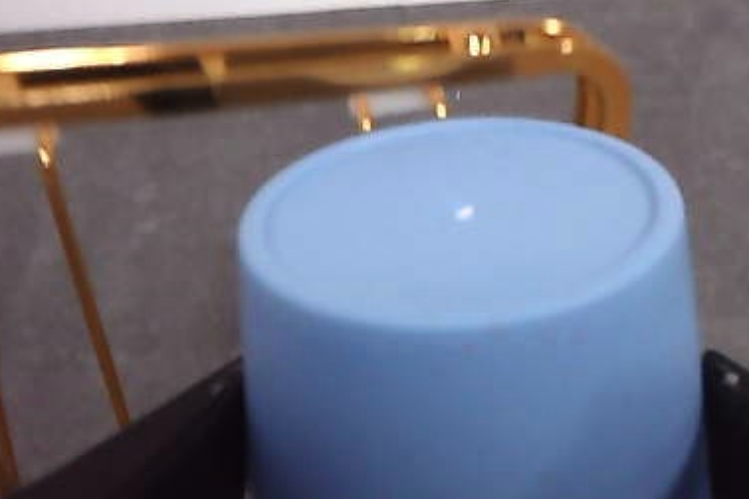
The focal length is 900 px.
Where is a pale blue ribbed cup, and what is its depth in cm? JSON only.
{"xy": [472, 339], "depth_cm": 9.2}
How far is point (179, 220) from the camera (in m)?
0.409
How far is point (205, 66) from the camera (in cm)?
13.7
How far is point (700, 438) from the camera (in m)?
0.116
